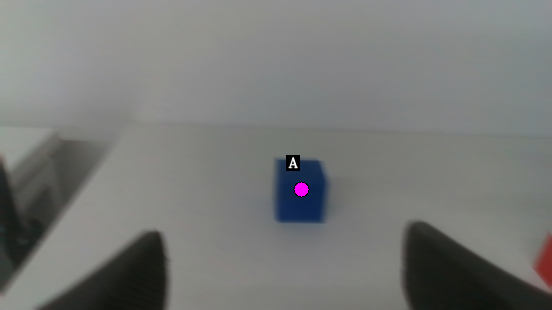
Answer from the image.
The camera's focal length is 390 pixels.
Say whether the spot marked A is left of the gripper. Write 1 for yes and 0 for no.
0
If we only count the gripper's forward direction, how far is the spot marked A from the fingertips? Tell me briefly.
Roughly 25.1 centimeters.
